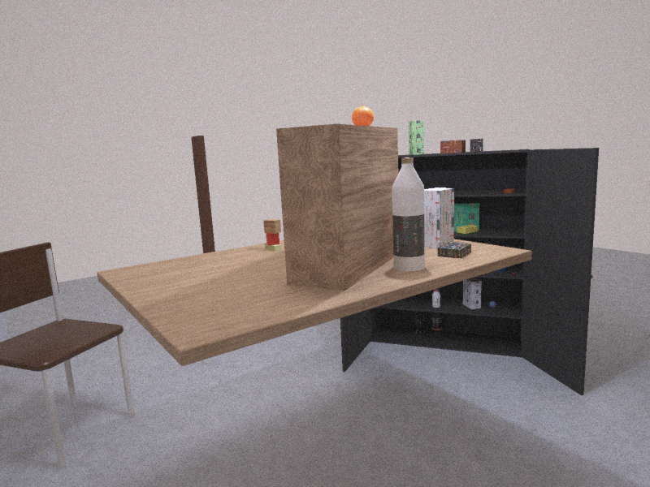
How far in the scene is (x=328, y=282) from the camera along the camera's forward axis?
1157 millimetres

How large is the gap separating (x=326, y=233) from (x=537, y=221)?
168.6 cm

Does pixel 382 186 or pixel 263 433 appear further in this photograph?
pixel 263 433

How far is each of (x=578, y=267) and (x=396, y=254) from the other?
1.305 metres

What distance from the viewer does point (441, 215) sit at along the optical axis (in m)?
1.521

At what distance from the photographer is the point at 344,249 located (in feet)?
3.693

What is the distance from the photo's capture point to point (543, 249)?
2377 millimetres

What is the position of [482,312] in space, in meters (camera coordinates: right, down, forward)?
(0.922, 0.403, 2.711)

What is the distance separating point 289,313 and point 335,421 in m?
1.303

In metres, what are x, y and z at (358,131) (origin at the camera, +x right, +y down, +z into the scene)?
(0.085, -0.285, 1.169)

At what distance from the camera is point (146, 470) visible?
184.3 cm

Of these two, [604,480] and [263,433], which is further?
[263,433]

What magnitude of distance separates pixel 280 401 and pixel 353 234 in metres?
1.428

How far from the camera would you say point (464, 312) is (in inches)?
106.87

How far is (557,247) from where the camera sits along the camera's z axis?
227.8 cm

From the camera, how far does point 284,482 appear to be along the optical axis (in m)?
1.734

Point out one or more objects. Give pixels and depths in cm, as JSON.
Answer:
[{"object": "block", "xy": [272, 226], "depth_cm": 164.1}, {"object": "bottle", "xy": [408, 219], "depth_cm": 126.0}, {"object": "box", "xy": [454, 250], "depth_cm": 140.7}]

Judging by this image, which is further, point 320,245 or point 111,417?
point 111,417
